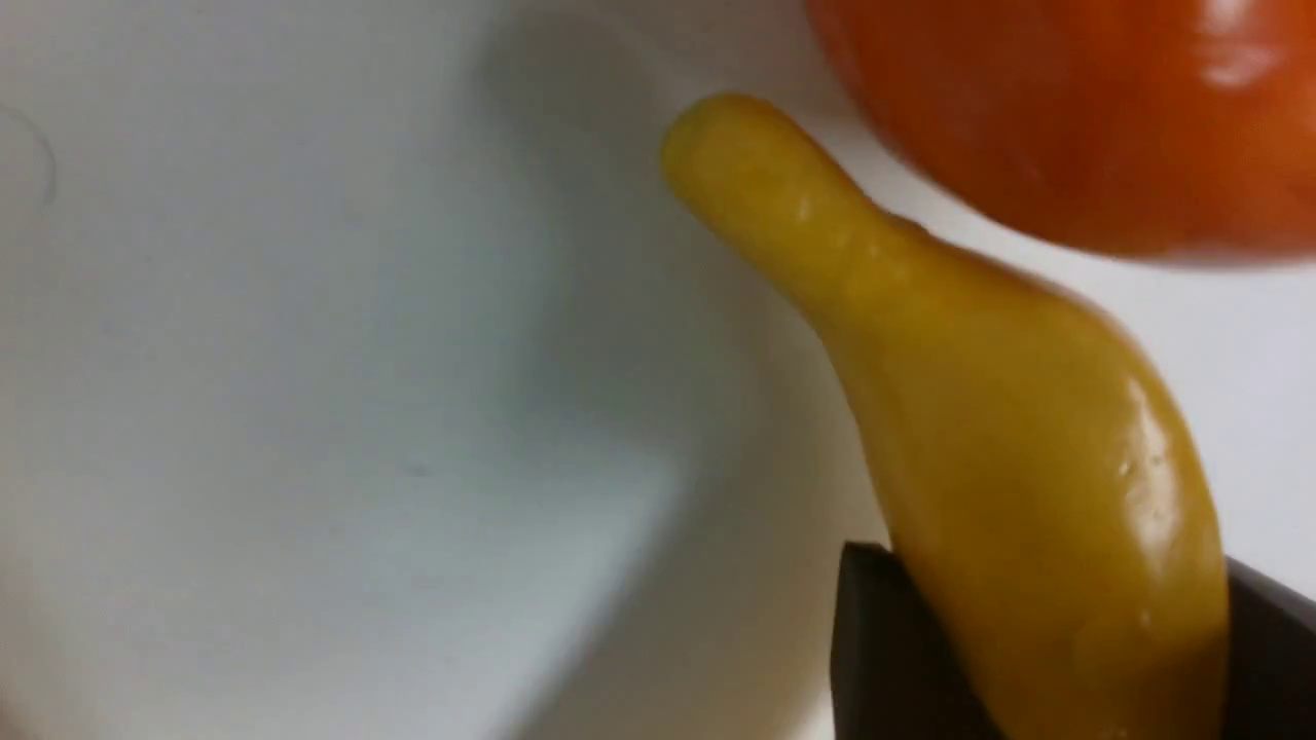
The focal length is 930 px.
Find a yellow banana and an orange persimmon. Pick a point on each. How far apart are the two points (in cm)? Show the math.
Yellow banana: pixel (988, 412), depth ≈ 8.6 cm
Orange persimmon: pixel (1079, 114), depth ≈ 7.6 cm
Gap in the image plane ≈ 2.5 cm
Depth gap = 8.6 − 7.6 = 1.0 cm
Total distance = √(gap in the image plane² + depth gap²) = √(2.5² + 1.0²) = 2.7 cm
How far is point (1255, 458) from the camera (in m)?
0.148
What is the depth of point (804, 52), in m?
0.112
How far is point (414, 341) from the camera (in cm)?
11.5
